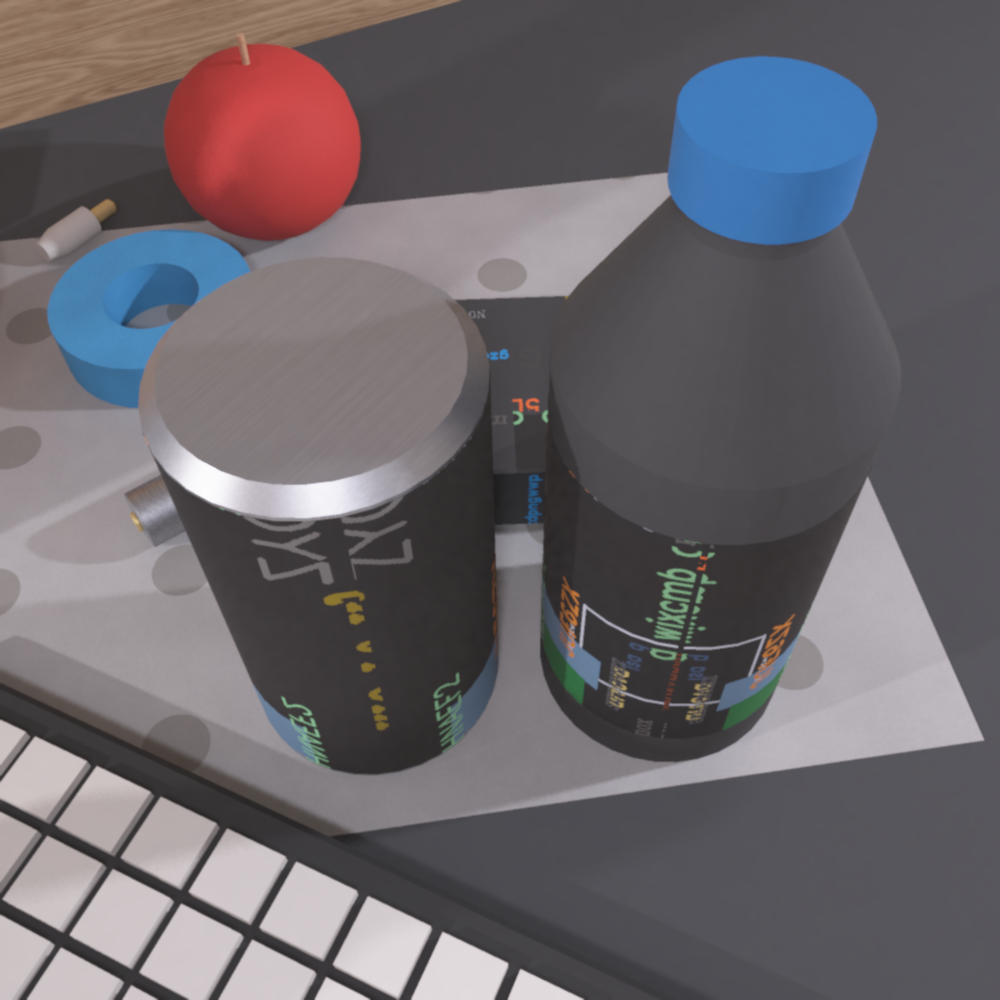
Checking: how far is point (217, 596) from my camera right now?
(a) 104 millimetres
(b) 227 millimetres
b
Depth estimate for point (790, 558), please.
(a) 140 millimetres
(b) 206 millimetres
b
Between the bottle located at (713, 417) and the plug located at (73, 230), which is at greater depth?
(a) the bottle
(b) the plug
b
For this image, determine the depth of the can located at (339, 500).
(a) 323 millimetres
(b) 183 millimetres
b
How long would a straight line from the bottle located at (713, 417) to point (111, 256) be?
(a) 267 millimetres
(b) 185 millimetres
a
